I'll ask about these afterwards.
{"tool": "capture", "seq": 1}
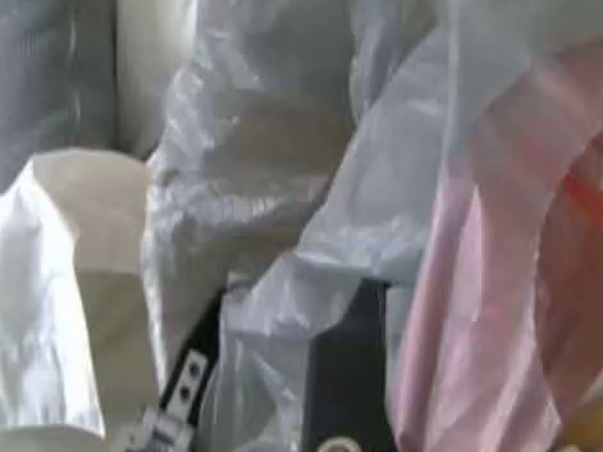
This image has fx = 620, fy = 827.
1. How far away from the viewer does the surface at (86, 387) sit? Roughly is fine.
40 centimeters.
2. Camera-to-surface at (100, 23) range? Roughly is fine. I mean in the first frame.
72 centimeters.
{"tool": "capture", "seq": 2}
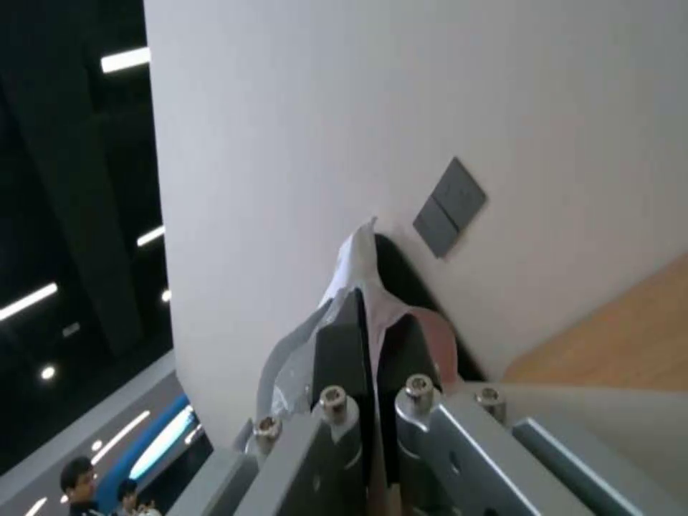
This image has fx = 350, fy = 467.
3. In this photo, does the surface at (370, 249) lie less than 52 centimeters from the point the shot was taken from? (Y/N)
N.
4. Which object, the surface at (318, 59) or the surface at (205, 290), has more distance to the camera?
The surface at (205, 290).
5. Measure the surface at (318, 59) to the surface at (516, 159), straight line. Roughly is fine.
51 centimeters.
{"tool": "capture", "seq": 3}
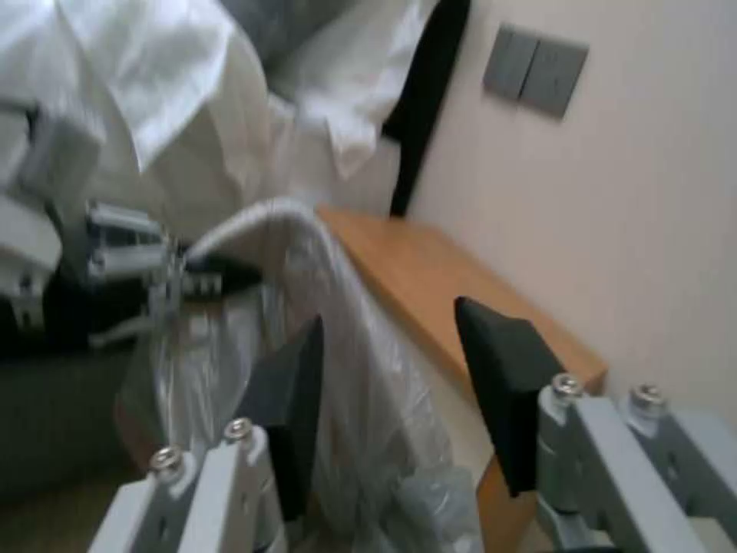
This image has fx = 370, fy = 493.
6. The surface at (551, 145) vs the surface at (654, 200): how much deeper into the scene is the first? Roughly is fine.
10 centimeters.
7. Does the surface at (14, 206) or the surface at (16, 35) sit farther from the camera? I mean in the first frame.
The surface at (16, 35).
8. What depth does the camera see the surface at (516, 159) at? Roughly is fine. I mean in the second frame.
62 centimeters.
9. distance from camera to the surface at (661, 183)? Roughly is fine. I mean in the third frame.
54 centimeters.
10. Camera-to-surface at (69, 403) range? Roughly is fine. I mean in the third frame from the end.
42 centimeters.
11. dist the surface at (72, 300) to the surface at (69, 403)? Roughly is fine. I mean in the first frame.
6 centimeters.
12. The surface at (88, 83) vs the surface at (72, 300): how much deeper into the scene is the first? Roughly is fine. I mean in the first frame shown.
29 centimeters.
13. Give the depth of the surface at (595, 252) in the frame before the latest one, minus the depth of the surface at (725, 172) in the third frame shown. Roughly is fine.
8 centimeters.
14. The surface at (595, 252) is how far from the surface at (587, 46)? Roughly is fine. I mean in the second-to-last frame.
25 centimeters.
